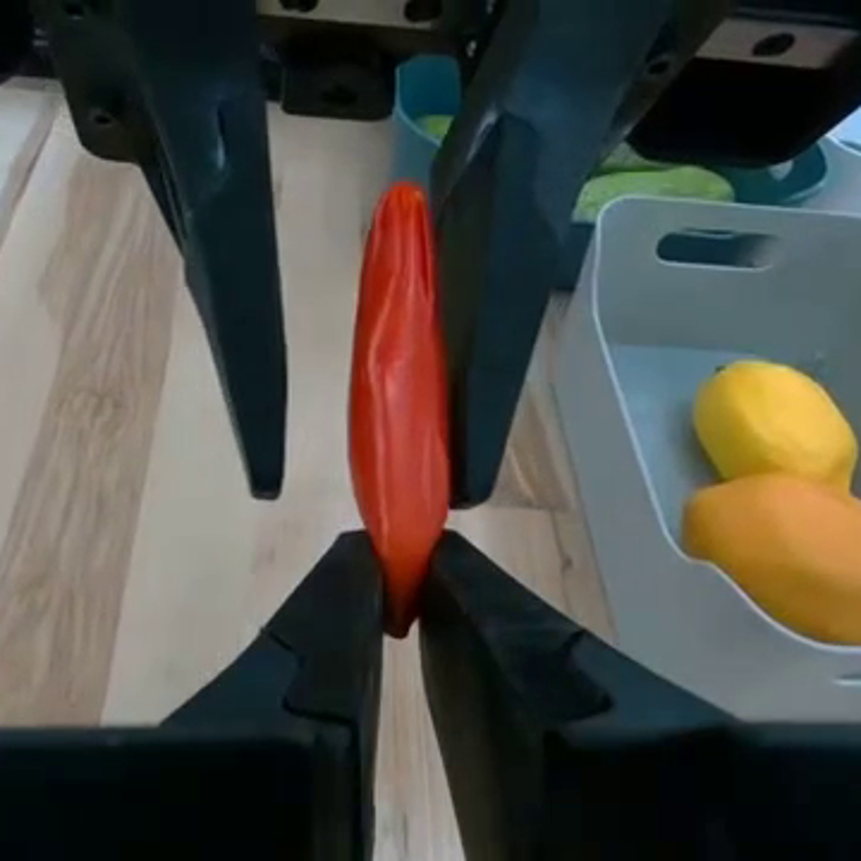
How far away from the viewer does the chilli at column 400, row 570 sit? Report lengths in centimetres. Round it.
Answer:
About 10 cm.
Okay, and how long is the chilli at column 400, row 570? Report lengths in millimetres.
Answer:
About 58 mm.
